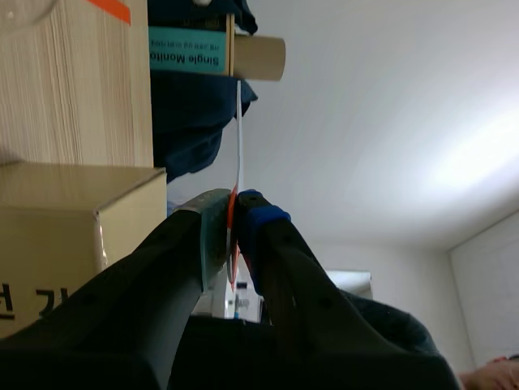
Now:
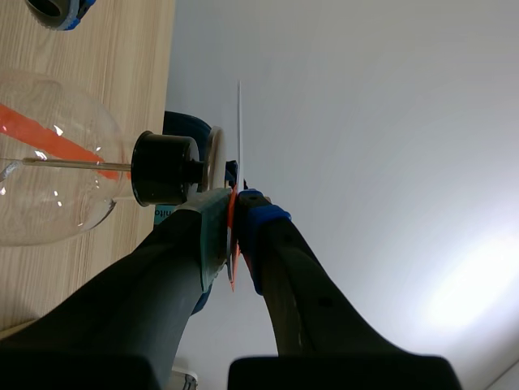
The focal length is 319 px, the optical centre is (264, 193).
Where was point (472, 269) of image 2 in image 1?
[493, 131]
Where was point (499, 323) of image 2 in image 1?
[503, 184]
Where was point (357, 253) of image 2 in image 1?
[373, 111]
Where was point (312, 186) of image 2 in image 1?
[332, 31]
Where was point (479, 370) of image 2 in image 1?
[470, 224]
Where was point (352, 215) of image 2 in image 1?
[374, 68]
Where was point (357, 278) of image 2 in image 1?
[370, 138]
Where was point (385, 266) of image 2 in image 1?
[401, 126]
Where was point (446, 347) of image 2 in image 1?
[441, 205]
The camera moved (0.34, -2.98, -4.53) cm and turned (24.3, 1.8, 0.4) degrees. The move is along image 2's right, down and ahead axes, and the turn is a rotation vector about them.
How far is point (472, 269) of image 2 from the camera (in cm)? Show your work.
Same point in image 1: (493, 131)
Lens distortion: small
Without the rotation = (493, 131) rotated by (-24.3, -1.8, -0.4) degrees = (480, 267)
Disparity in x = 480 − 472 = 8 px, too small to triangulate
Estimated depth ≈ 140.1 cm
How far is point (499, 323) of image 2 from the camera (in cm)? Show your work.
Same point in image 1: (503, 184)
Lens distortion: small
Without the rotation = (503, 184) rotated by (-24.3, -1.8, -0.4) degrees = (506, 323)
Disparity in x = 506 − 499 = 7 px, too small to triangulate
Estimated depth ≈ 164.6 cm
